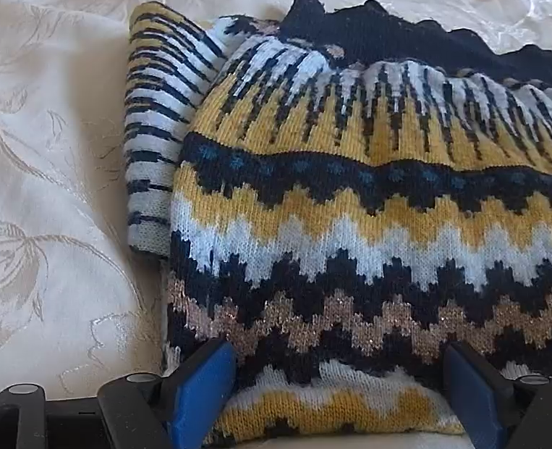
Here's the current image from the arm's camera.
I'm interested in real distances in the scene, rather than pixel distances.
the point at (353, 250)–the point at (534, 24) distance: 38.1 centimetres
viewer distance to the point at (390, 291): 15.0 centimetres
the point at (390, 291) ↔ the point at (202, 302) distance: 5.3 centimetres
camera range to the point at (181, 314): 13.8 centimetres
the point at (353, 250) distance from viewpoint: 15.9 centimetres
